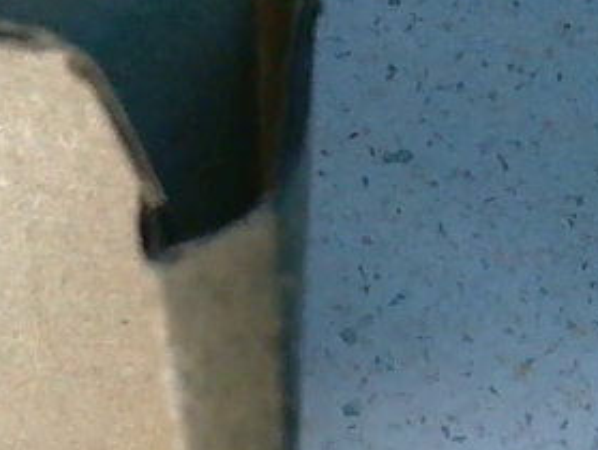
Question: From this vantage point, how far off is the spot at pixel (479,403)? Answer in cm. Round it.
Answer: 20 cm.

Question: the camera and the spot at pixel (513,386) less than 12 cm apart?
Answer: No.

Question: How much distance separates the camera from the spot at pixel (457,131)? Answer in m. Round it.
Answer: 0.21 m.

